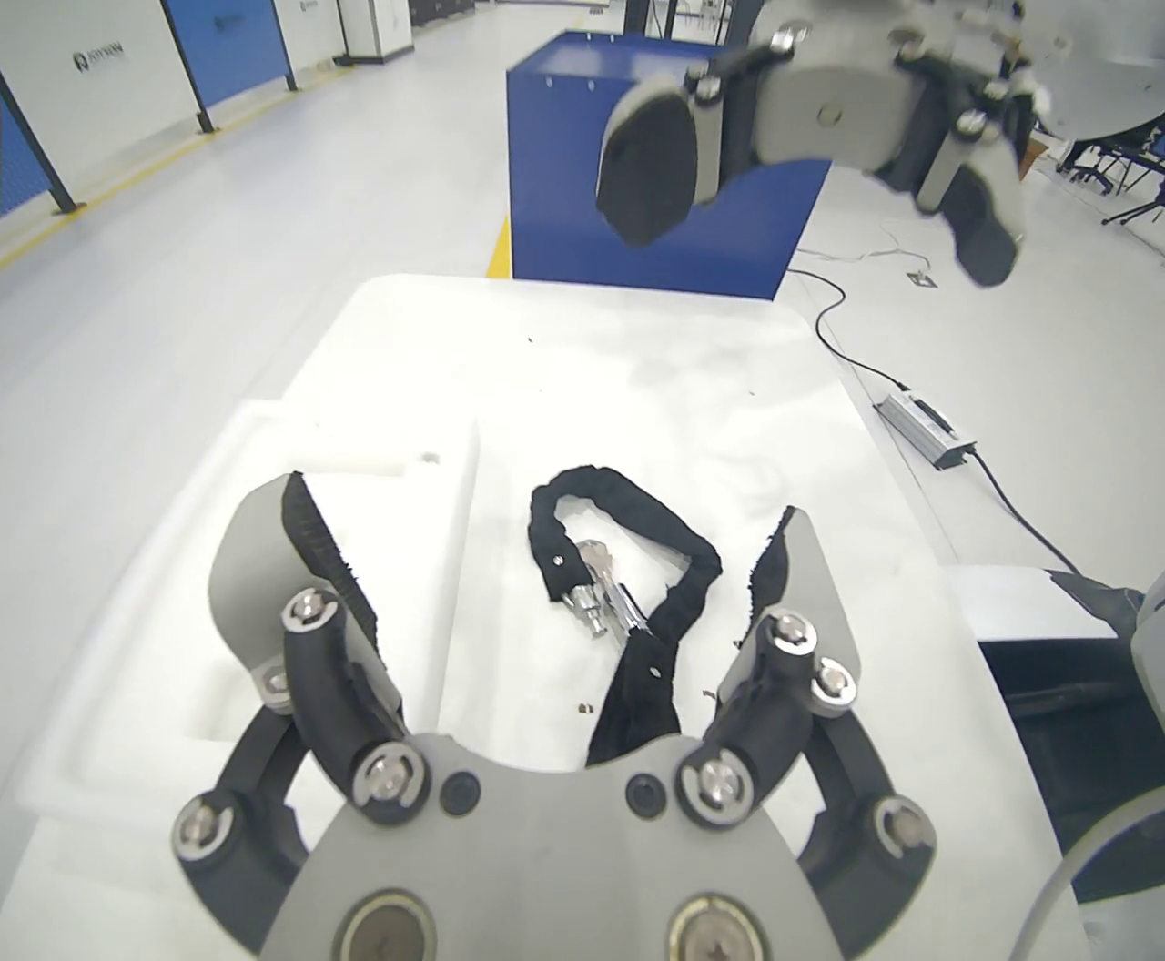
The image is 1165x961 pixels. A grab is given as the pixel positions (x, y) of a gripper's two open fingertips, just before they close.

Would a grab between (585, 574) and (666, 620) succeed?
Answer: No

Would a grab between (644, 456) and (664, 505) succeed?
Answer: No

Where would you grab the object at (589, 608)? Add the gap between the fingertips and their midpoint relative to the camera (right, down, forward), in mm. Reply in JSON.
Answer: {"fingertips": [[644, 573], [730, 615]], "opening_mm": 65, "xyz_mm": [93, 76, 311]}

